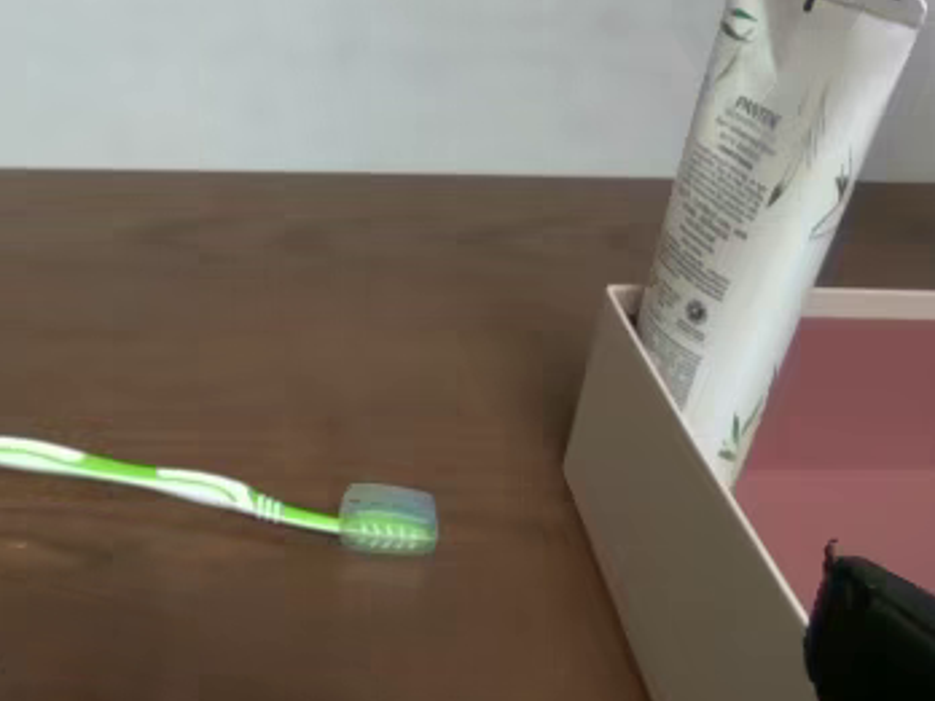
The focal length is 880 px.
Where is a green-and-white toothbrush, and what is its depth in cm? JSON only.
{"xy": [385, 525], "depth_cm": 31.9}
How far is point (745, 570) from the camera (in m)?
0.218
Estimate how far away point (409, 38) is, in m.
0.579
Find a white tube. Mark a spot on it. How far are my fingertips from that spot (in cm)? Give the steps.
Where the fingertips would meet: at (367, 609), depth ≈ 9.5 cm
White tube: at (815, 28), depth ≈ 23.8 cm
Ahead = object depth - fingertip depth = 23.8 - 9.5 = 14.3 cm
Right of the fingertips ≈ 12.2 cm
Down from the fingertips ≈ -10.9 cm
Straight-line distance = √(ahead² + right² + down²) = √(14.3² + 12.2² + (-10.9)²) = 21.7 cm
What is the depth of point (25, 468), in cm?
34.6
